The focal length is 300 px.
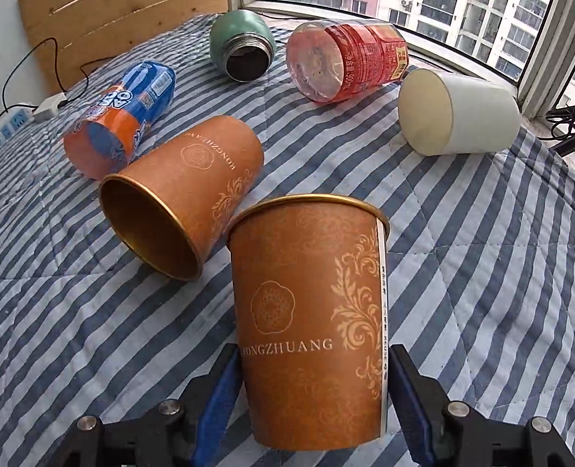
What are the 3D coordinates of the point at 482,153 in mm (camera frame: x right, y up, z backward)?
(180, 82, -231)

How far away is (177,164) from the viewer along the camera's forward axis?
0.13m

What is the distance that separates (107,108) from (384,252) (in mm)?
223

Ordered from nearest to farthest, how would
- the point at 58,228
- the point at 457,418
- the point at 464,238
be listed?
the point at 457,418 → the point at 464,238 → the point at 58,228

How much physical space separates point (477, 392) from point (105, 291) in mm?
230

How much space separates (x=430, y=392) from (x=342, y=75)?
0.24 metres

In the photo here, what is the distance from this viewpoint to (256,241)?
0.10 m

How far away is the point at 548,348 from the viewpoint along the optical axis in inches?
4.92

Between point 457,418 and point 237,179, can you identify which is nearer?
point 457,418

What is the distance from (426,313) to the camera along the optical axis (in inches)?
5.80

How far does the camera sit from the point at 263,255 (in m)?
0.09

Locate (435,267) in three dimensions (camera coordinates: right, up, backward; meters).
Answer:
(0.090, -0.019, -0.164)

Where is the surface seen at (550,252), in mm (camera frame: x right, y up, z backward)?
(206, -7, -167)

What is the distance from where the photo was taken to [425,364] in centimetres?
13.1

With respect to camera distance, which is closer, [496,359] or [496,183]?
[496,359]

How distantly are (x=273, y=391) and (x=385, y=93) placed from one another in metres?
0.30

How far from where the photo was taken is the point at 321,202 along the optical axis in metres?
0.10

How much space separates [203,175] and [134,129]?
0.404ft

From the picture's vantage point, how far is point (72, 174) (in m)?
0.23

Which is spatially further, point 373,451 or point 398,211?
point 398,211

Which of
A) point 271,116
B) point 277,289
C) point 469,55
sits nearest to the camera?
point 277,289

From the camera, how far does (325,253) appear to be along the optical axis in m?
0.09

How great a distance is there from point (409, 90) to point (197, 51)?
33.8 centimetres
